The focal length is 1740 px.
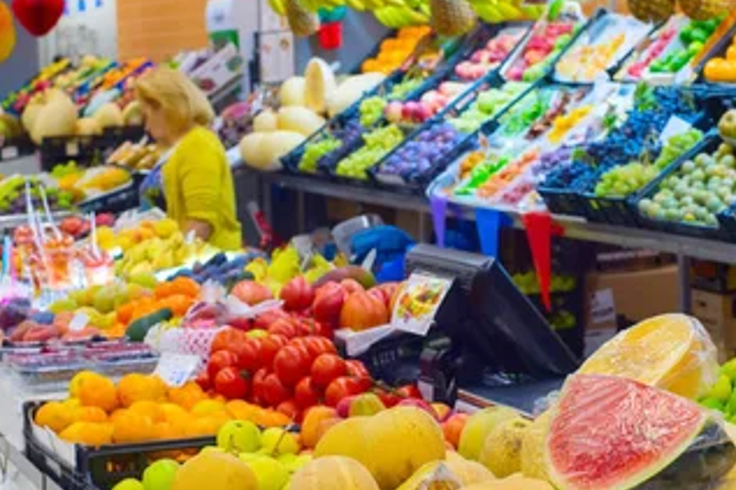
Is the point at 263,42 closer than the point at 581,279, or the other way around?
the point at 581,279

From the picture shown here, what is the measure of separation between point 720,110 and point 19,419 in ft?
12.3

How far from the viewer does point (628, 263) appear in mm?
7505

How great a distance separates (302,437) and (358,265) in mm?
1508

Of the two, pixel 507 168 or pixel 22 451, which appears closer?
pixel 22 451

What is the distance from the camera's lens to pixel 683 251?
19.2 ft

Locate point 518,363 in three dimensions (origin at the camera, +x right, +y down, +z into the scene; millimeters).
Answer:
(333, 261, 3827)

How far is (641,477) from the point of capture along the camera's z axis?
1.85 meters

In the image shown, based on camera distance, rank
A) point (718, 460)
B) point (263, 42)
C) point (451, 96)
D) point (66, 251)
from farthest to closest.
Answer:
1. point (263, 42)
2. point (451, 96)
3. point (66, 251)
4. point (718, 460)

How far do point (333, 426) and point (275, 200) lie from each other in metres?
6.85

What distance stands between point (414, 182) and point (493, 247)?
0.66 meters

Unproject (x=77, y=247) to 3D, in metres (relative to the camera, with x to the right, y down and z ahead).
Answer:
(-0.97, 0.01, 5.82)

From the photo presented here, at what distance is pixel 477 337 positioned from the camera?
12.3 feet

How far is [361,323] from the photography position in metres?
3.92

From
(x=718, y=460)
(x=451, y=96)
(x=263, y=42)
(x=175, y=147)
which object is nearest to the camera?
(x=718, y=460)

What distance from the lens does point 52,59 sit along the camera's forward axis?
16.7 m

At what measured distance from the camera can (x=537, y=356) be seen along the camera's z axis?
3.81 metres

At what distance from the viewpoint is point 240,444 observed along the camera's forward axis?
10.1ft

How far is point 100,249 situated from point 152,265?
1.34 feet

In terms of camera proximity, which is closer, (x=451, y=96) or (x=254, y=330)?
(x=254, y=330)

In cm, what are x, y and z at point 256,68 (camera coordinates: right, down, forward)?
(-66, -105, 1040)

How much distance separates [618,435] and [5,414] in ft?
6.83

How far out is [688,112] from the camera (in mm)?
6602
